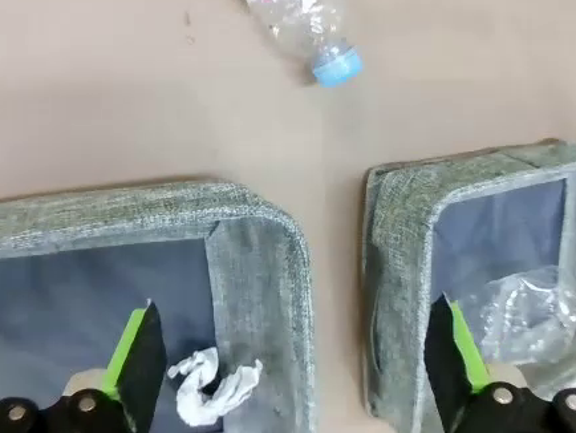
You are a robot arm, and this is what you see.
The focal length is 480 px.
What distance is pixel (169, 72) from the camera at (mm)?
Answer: 295 mm.
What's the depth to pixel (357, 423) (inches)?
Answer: 16.2 in.
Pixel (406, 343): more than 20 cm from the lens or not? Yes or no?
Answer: Yes.
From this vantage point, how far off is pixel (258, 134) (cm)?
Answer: 32.5 cm.
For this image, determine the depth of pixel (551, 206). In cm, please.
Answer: 43.7 cm.
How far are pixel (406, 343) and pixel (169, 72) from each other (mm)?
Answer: 246 mm.
